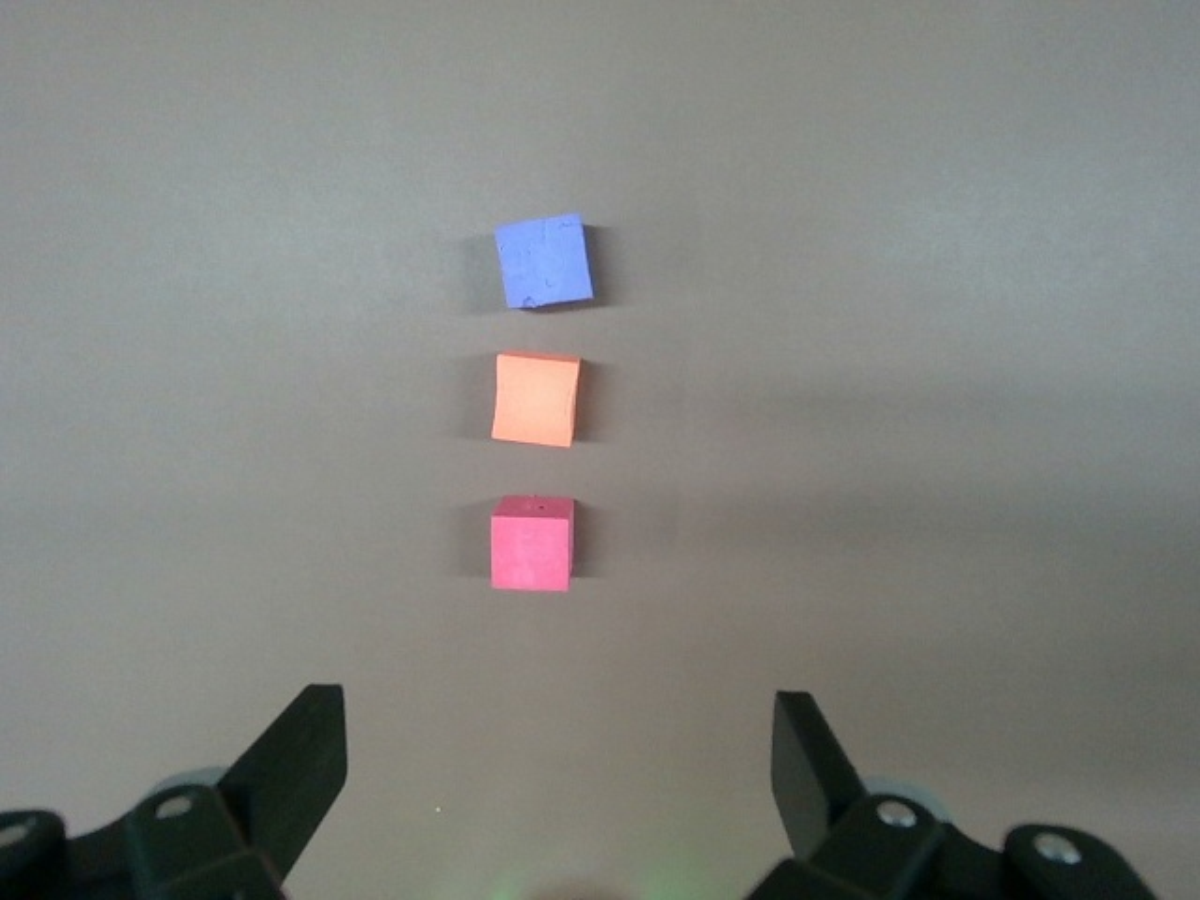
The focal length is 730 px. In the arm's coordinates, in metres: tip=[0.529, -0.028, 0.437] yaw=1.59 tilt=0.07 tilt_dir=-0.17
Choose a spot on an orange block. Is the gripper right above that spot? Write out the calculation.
Orange block: at (535, 398)
Spot straight below the gripper: (600, 449)
Offset right in the image: about -0.046 m
Offset up in the image: about 0.047 m
Image right, in the arm's axes = (cos(yaw), sin(yaw)) = (cos(1.59), sin(1.59)) = (-0.019, 1.000)
Image up, in the arm's axes = (-sin(yaw), cos(yaw)) = (-1.000, -0.019)
Move = offset right * image right + offset up * image up = -0.046 * (-0.019, 1.000) + 0.047 * (-1.000, -0.019) = (-0.046, -0.047) m
New position = tip + move = (0.529, -0.028) + (-0.046, -0.047) = (0.483, -0.075) m
Length of the move = sqrt((-0.046)^2 + (-0.047)^2) = 0.066 m
Lined up (within 0.02 m)? 0.066 >= 0.02, so no
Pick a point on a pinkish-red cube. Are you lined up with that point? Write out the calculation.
Pinkish-red cube: at (531, 544)
Spot straight below the gripper: (600, 449)
Offset right in the image: about -0.053 m
Offset up in the image: about -0.065 m
Image right, in the arm's axes = (cos(yaw), sin(yaw)) = (cos(1.59), sin(1.59)) = (-0.019, 1.000)
Image up, in the arm's axes = (-sin(yaw), cos(yaw)) = (-1.000, -0.019)
Move = offset right * image right + offset up * image up = -0.053 * (-0.019, 1.000) + (-0.065) * (-1.000, -0.019) = (0.066, -0.052) m
New position = tip + move = (0.529, -0.028) + (0.066, -0.052) = (0.595, -0.080) m
Length of the move = sqrt(0.066^2 + (-0.052)^2) = 0.084 m
Lined up (within 0.02 m)? 0.084 >= 0.02, so no
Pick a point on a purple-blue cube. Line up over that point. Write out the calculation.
Purple-blue cube: at (544, 261)
Spot straight below the gripper: (600, 449)
Offset right in the image: about -0.035 m
Offset up in the image: about 0.144 m
Image right, in the arm's axes = (cos(yaw), sin(yaw)) = (cos(1.59), sin(1.59)) = (-0.019, 1.000)
Image up, in the arm's axes = (-sin(yaw), cos(yaw)) = (-1.000, -0.019)
Move = offset right * image right + offset up * image up = -0.035 * (-0.019, 1.000) + 0.144 * (-1.000, -0.019) = (-0.143, -0.038) m
New position = tip + move = (0.529, -0.028) + (-0.143, -0.038) = (0.386, -0.066) m
Length of the move = sqrt((-0.143)^2 + (-0.038)^2) = 0.148 m
Already lined up (within 0.02 m)? 0.148 >= 0.02, so no
